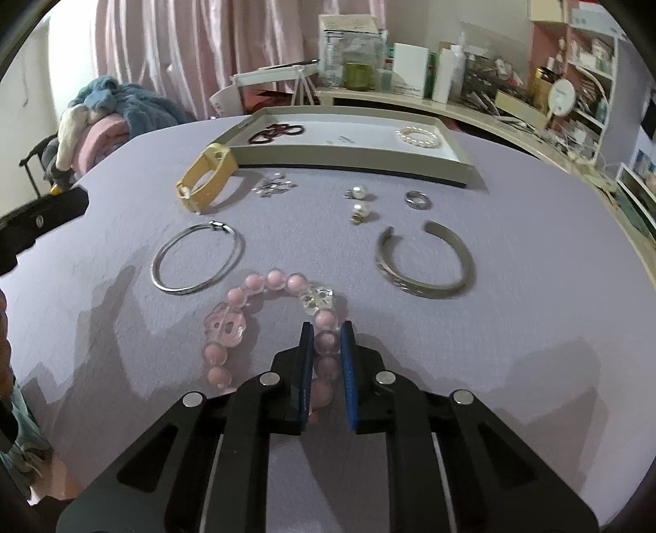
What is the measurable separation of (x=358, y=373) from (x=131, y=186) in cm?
37.5

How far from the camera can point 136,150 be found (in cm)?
39.2

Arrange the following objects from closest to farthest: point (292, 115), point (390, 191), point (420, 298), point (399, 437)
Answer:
point (399, 437) < point (420, 298) < point (390, 191) < point (292, 115)

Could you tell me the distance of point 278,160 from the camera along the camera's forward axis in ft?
0.814

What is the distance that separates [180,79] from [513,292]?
144.3cm

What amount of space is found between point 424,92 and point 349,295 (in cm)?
81.0

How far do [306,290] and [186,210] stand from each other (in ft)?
0.508

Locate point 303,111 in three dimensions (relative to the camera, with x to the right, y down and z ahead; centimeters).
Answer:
(-4.1, -26.0, 36.7)

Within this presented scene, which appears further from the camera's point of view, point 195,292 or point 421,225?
point 421,225

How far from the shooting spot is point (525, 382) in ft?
0.335

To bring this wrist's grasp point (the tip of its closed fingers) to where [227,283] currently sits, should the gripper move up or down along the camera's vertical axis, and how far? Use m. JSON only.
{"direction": "up", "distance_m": 0.026}

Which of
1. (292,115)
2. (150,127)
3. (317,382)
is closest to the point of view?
(317,382)

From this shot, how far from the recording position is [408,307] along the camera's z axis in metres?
0.141

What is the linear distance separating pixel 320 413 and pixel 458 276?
12.3 cm

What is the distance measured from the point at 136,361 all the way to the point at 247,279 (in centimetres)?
9.1

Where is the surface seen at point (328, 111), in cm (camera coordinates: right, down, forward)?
(0.1, -25.6, 36.2)

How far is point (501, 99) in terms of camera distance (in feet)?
1.977

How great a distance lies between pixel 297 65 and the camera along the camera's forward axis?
58.4 centimetres

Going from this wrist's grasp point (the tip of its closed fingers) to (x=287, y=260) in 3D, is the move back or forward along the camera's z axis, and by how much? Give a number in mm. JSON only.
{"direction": "forward", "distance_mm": 38}

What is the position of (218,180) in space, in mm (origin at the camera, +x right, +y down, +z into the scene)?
(-101, -80, 210)

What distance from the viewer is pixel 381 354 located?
0.404 feet

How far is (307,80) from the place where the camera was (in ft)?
1.893

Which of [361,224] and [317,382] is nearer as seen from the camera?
[317,382]

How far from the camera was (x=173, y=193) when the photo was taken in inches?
9.33

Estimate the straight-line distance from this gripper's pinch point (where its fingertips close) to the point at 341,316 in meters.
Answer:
0.014

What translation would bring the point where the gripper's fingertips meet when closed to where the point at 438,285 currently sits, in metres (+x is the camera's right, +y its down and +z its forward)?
(0.068, -0.024, 0.018)

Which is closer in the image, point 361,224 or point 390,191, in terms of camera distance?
point 361,224
